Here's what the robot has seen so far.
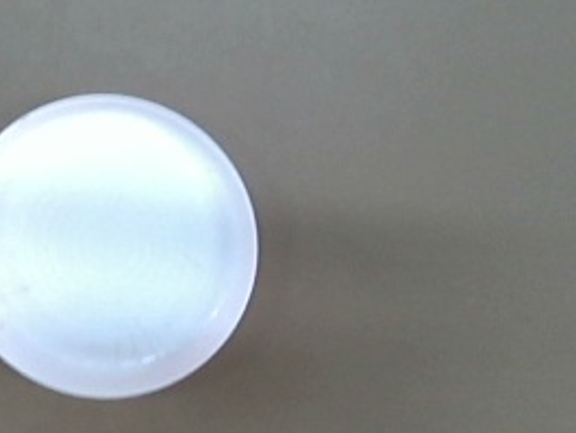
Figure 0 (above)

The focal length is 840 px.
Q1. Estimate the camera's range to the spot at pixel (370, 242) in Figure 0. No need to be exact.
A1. About 534 millimeters.

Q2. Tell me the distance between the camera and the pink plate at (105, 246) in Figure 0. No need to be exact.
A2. About 510 millimeters.

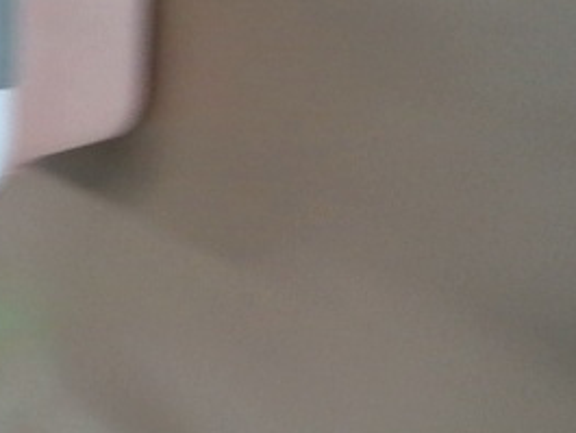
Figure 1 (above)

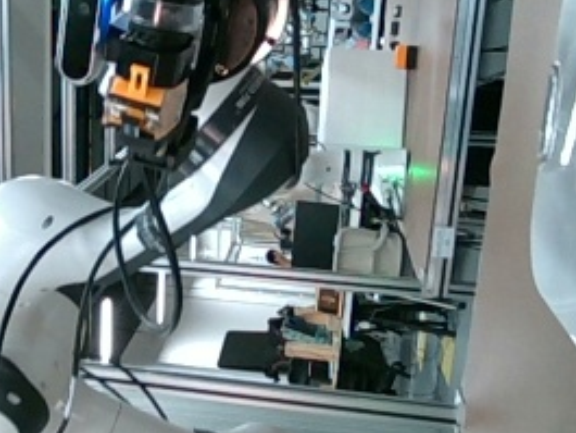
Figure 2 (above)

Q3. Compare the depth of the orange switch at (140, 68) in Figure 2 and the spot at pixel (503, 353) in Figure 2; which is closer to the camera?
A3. The orange switch at (140, 68) in Figure 2.

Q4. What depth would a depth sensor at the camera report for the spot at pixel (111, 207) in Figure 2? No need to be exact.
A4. About 681 millimeters.

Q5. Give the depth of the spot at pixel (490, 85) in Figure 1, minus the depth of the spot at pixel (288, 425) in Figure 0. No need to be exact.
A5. -91 millimeters.

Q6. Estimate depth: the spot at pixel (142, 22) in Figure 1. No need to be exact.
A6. About 611 millimeters.

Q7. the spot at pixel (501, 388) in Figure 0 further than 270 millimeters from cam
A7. Yes.

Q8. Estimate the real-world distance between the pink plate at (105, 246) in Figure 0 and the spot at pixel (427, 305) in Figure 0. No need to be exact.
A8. About 203 millimeters.

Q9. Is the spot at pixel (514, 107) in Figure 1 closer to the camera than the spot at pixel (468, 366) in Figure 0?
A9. Yes.

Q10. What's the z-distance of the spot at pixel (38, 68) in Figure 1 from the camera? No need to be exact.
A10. About 523 millimeters.

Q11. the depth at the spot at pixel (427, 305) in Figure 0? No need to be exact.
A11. About 544 millimeters.

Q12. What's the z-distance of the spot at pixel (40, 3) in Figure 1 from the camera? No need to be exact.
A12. About 509 millimeters.

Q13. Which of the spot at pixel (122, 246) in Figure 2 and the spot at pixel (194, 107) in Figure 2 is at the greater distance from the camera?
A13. The spot at pixel (122, 246) in Figure 2.

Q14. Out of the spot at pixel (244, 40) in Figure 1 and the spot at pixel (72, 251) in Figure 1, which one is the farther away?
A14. The spot at pixel (72, 251) in Figure 1.

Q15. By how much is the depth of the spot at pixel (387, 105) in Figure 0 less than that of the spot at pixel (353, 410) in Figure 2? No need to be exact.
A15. 1119 millimeters.

